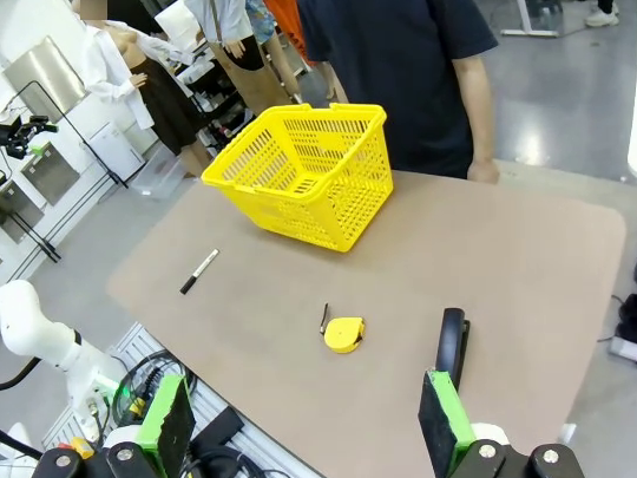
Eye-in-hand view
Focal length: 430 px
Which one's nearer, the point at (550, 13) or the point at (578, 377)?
The nearer one is the point at (578, 377).
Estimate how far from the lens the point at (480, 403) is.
The point at (480, 403) sits about 1.7 ft away.
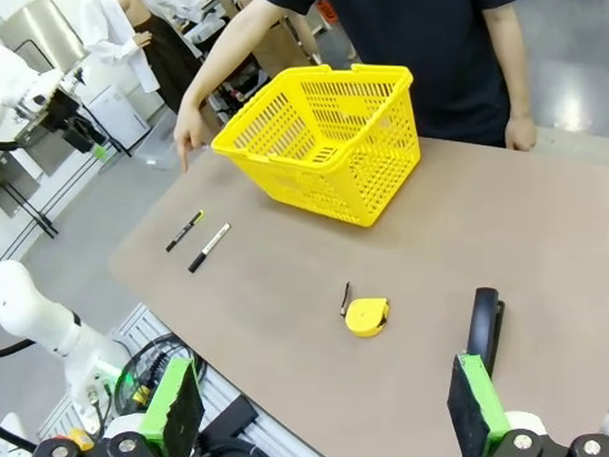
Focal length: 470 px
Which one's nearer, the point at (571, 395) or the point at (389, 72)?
The nearer one is the point at (571, 395).
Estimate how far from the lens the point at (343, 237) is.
The point at (343, 237) sits about 2.7 ft away.
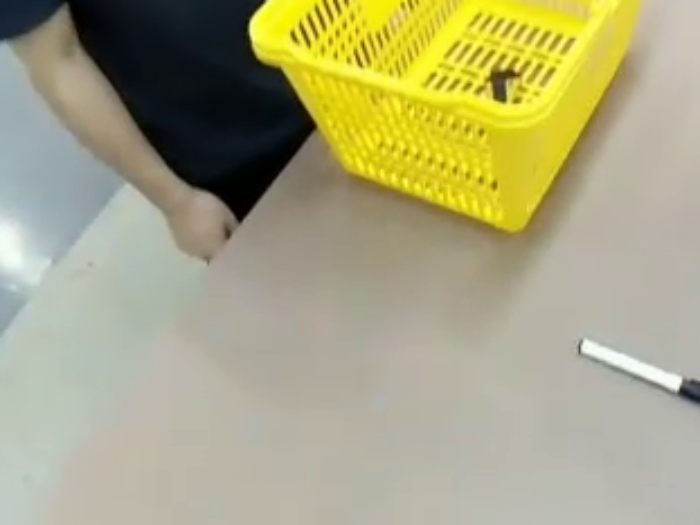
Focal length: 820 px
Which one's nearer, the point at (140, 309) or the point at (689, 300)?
The nearer one is the point at (689, 300).
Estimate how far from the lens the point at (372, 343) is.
The point at (372, 343) sits about 2.2 ft away.
